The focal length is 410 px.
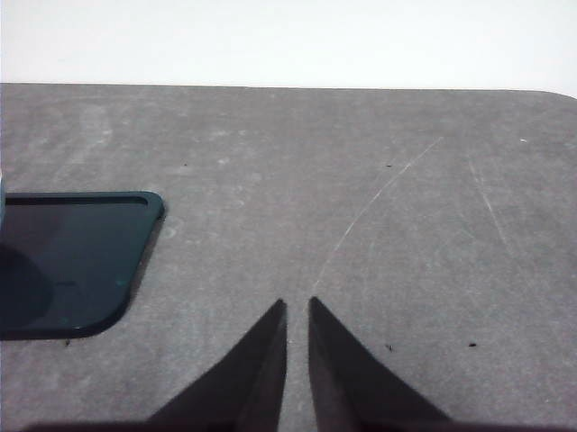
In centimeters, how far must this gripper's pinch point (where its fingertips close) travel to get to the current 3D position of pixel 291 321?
15.2

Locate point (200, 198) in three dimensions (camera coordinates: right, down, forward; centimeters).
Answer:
(-9.2, -1.6, 39.4)

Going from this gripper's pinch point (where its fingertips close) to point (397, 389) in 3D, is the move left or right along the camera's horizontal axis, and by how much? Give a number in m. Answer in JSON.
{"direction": "right", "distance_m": 0.018}

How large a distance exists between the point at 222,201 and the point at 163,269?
0.104 meters

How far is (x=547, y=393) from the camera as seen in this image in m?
0.230

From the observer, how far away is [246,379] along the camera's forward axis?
3.09 inches

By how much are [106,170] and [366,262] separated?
0.966ft

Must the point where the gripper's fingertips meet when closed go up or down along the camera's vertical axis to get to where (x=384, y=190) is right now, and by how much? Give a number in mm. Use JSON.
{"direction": "up", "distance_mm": 55}

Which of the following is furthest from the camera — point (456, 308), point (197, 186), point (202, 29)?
point (202, 29)

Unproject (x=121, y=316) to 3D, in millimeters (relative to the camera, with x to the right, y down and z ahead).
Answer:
(-115, 67, 269)

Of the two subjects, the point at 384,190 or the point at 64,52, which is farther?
the point at 64,52

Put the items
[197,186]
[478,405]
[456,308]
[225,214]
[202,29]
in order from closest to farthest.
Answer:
[478,405] < [456,308] < [225,214] < [197,186] < [202,29]

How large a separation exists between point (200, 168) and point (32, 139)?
0.743 ft

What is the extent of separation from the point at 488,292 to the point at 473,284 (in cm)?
1.1

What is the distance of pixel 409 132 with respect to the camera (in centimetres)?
54.8

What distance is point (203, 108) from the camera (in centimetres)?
60.4

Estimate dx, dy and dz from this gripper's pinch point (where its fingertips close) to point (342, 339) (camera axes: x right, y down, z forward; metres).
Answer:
(0.010, 0.000, -0.028)

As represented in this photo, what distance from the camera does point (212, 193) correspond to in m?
0.403

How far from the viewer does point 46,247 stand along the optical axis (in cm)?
31.9

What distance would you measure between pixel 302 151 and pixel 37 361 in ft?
1.111

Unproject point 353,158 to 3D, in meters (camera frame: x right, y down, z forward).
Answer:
(0.068, -0.066, 0.476)

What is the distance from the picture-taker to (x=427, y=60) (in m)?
0.678

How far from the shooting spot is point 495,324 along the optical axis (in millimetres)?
272

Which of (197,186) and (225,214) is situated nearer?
(225,214)

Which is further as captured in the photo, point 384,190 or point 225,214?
point 384,190

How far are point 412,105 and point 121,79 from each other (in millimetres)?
479

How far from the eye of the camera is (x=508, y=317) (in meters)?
0.277
